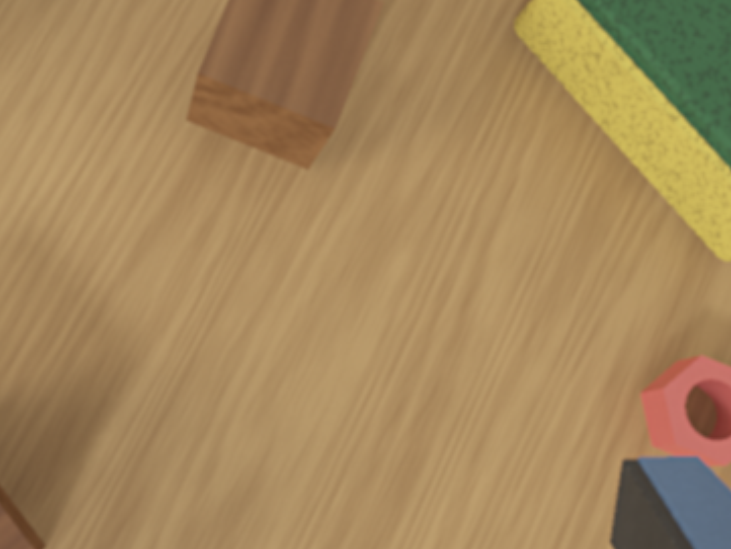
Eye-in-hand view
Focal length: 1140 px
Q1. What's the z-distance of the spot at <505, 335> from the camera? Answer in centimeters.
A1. 24.8

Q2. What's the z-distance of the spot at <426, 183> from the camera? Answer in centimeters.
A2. 25.0

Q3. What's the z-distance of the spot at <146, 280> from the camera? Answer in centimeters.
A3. 23.2

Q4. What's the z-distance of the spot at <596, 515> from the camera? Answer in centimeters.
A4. 24.5

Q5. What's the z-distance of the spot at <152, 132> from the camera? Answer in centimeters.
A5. 23.8

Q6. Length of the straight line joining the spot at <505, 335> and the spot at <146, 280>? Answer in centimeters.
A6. 7.6

